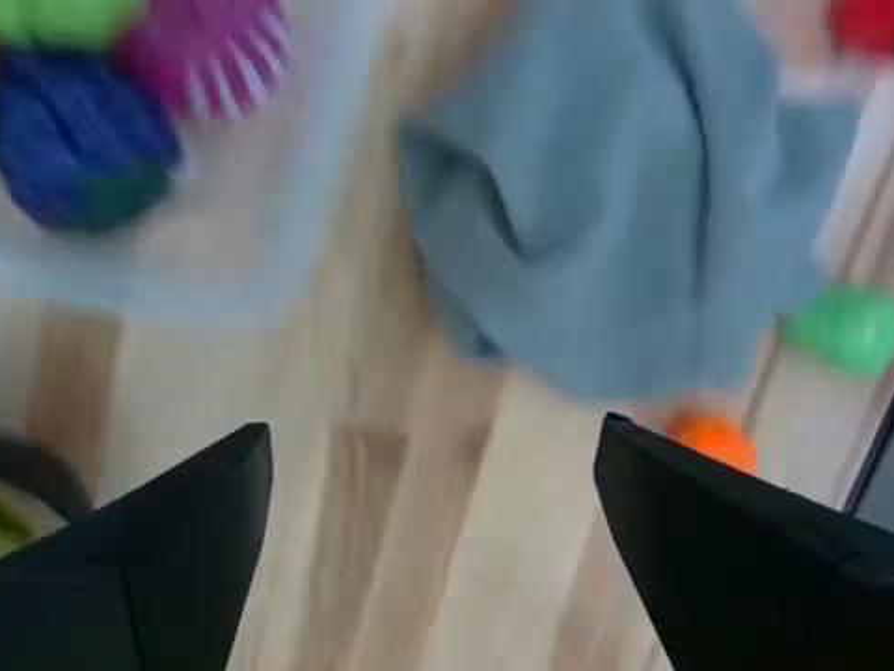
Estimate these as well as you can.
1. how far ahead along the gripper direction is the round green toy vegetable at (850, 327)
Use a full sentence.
The gripper's remaining advance to be level with the round green toy vegetable at (850, 327) is 20.7 centimetres.
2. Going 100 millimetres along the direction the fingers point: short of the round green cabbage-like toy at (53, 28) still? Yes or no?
No.
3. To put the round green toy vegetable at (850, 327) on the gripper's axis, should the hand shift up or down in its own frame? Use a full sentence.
In the gripper frame, the vertical direction toward the round green toy vegetable at (850, 327) is down.
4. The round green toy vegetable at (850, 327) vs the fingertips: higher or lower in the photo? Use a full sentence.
In the photo, the round green toy vegetable at (850, 327) appears higher than the fingertips.
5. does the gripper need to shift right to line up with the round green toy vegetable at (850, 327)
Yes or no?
Yes.
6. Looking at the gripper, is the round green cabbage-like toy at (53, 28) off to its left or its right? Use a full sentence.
The side of the gripper that the round green cabbage-like toy at (53, 28) is on is the left.
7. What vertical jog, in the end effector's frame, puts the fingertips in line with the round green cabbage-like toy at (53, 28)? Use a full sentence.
In gripper coordinates, the vertical correction needed to align with the round green cabbage-like toy at (53, 28) is 7.7 centimetres up.
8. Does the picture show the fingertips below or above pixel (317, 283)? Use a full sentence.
In the picture, the fingertips are below pixel (317, 283).
